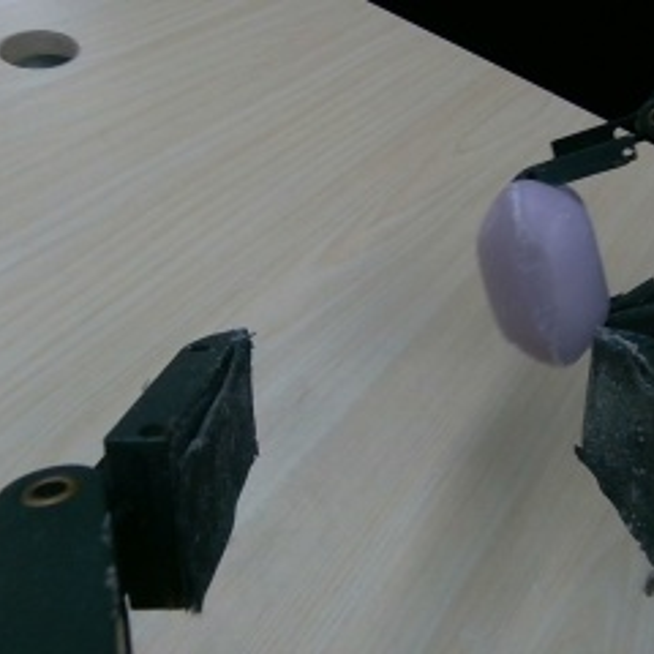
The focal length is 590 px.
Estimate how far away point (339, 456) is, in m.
0.253
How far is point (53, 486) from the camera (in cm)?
6.8
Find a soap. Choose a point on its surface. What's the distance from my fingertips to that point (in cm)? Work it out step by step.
Where the fingertips would meet: pixel (426, 366), depth ≈ 11.4 cm
Soap: pixel (543, 273), depth ≈ 15.4 cm
Ahead = object depth - fingertip depth = 15.4 - 11.4 = 4.0 cm
Right of the fingertips ≈ 3.4 cm
Down from the fingertips ≈ -2.1 cm
Distance = √(ahead² + right² + down²) = √(4.0² + 3.4² + (-2.1)²) = 5.7 cm
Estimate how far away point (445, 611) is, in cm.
22.1
